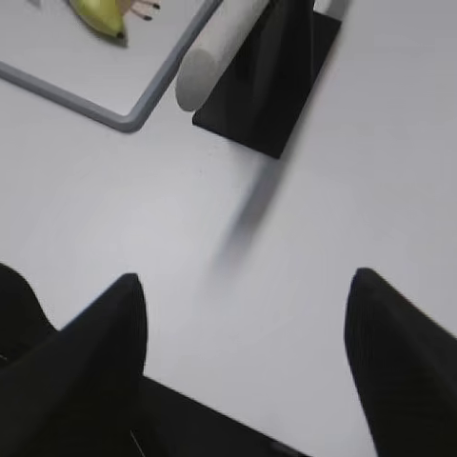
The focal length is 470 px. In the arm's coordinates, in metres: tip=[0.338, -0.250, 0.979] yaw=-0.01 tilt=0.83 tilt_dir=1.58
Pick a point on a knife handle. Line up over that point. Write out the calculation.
Knife handle: pixel (219, 43)
Spot straight below the gripper: (251, 370)
Error right in the picture: about -0.013 m
Error up in the picture: about 0.137 m
Picture right, in the arm's axes = (cos(yaw), sin(yaw)) = (cos(-0.01), sin(-0.01)) = (1.000, -0.010)
Picture up, in the arm's axes = (-sin(yaw), cos(yaw)) = (0.010, 1.000)
Move = error right * picture right + error up * picture up = -0.013 * (1.000, -0.010) + 0.137 * (0.010, 1.000) = (-0.012, 0.137) m
New position = tip + move = (0.338, -0.250) + (-0.012, 0.137) = (0.326, -0.113) m
Length of the move = sqrt((-0.012)^2 + 0.137^2) = 0.138 m
Lined up to begin with (within 0.02 m)? 0.138 >= 0.02, so no
